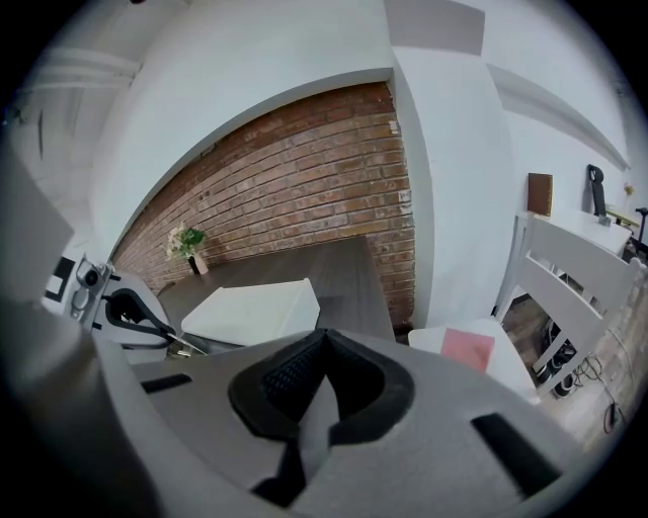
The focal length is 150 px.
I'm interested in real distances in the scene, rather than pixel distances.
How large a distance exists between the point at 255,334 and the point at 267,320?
0.028m

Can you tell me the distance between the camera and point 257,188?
2.317 ft

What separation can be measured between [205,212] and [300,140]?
730 millimetres

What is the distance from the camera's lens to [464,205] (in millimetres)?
416

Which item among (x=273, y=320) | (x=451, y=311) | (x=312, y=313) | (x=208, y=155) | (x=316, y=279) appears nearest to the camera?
(x=273, y=320)

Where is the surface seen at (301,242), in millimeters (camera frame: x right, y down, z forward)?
(-125, -55, 783)

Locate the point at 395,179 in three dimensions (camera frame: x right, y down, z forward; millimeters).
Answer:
(308, -323, 599)

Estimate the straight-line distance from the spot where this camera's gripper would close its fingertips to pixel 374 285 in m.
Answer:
0.266

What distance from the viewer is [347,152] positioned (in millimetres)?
587

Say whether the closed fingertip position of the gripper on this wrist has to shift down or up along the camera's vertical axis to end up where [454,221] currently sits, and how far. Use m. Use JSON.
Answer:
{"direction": "up", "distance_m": 0.167}

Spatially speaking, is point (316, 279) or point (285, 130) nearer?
point (316, 279)

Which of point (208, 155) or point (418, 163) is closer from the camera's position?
point (418, 163)

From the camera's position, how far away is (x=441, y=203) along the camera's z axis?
43.3 centimetres

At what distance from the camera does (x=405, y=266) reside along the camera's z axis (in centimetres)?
74.5

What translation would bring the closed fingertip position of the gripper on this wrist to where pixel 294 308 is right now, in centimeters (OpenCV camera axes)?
(-3.7, 2.6, 10.1)

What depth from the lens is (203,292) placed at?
537 millimetres

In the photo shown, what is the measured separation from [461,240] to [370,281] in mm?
429

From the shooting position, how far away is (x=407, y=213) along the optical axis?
0.645 meters

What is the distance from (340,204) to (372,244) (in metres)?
0.244

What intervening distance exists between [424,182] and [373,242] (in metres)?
0.351

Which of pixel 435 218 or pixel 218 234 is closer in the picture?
pixel 435 218

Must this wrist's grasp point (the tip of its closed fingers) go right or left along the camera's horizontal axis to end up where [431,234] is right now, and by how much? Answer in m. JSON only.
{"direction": "right", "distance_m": 0.404}

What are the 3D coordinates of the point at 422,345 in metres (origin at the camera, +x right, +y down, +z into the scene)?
(0.344, 0.328, 0.437)

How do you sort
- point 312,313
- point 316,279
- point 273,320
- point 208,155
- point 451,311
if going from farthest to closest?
point 208,155, point 451,311, point 316,279, point 312,313, point 273,320

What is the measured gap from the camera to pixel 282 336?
0.166 m

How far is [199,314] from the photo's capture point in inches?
9.68

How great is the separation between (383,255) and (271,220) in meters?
0.600
